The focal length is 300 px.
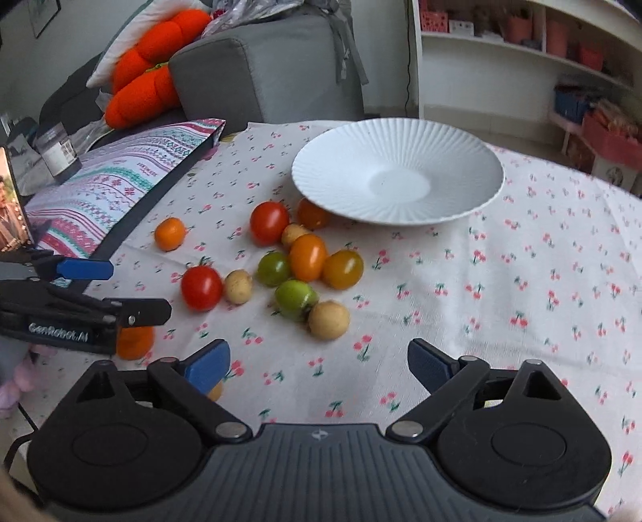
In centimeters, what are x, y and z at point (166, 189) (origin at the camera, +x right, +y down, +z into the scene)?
(-23.3, -12.9, 40.4)

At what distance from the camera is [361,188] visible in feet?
0.993

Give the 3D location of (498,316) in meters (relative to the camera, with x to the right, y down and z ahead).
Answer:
(0.134, 0.032, 0.193)

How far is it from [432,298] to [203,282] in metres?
0.178

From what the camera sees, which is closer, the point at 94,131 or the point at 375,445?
the point at 375,445

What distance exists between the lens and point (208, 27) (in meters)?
0.549

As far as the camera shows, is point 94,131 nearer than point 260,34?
No

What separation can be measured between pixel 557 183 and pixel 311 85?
22.44 inches

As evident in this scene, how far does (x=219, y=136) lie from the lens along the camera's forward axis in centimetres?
51.4

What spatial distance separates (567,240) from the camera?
0.224 metres

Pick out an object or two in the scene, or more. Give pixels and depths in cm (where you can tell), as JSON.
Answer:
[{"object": "patterned cushion", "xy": [116, 185], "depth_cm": 33.9}, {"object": "tan fruit", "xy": [328, 320], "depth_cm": 19.4}, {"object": "white shelf", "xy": [521, 48]}, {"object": "jar", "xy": [58, 153]}, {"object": "grey armchair", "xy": [265, 68], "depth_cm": 43.1}, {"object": "white ribbed plate", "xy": [397, 177], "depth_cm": 31.1}]

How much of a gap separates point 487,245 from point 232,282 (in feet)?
0.732

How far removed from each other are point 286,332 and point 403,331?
84mm

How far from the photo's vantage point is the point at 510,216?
0.844 feet

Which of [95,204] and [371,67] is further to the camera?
[371,67]

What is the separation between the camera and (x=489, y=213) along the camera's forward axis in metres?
0.264

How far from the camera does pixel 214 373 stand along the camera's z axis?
4.42 inches

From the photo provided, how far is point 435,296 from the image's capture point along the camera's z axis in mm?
211
